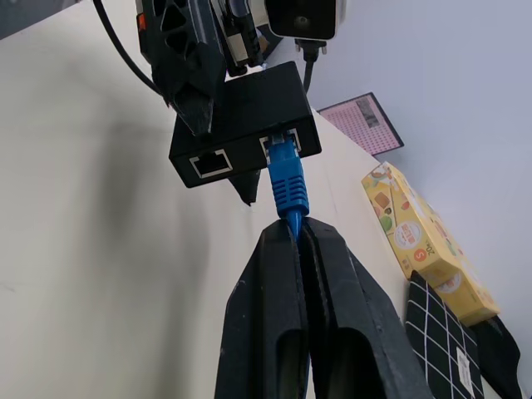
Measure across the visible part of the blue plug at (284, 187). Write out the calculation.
Real size ≈ 1.0 cm
Opposite edges: (273, 190), (305, 183)
Apparent size = √((305 - 273)² + (190 - 183)²) = 33 px
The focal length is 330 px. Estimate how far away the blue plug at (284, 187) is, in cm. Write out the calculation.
Distance from the camera = focal length · real size / apparent size = 330 · 1.0 / 33 = 10.0 cm
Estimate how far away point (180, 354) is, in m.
0.185
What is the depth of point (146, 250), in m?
0.211
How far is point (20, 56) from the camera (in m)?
0.237
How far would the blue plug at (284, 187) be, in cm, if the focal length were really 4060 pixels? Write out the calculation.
Distance from the camera = focal length · real size / apparent size = 4060 · 1.0 / 33 = 123.0 cm
